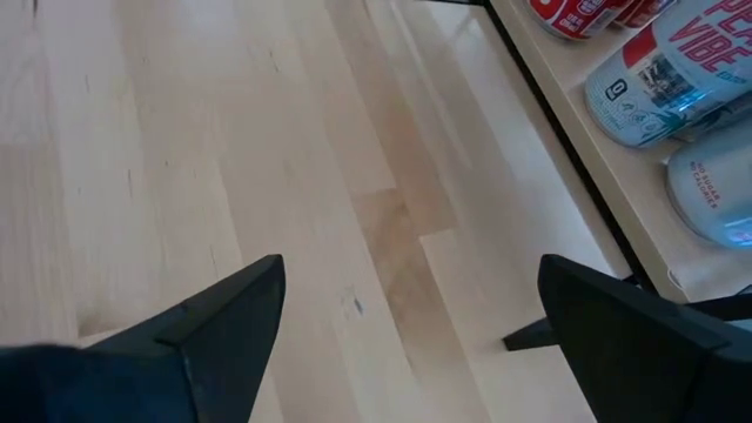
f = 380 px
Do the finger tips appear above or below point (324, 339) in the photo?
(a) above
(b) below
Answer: a
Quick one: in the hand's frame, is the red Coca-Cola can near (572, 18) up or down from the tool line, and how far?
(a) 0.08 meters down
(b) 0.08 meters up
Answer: b
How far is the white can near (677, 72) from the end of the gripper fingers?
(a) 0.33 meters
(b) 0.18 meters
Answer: b
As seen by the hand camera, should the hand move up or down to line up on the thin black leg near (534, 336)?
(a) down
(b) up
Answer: a
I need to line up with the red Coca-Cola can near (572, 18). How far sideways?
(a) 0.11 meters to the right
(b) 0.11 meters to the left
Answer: a
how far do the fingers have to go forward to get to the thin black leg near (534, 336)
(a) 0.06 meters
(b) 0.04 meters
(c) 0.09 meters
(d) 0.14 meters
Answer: d
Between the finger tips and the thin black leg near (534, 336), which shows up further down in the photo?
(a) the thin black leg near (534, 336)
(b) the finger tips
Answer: a
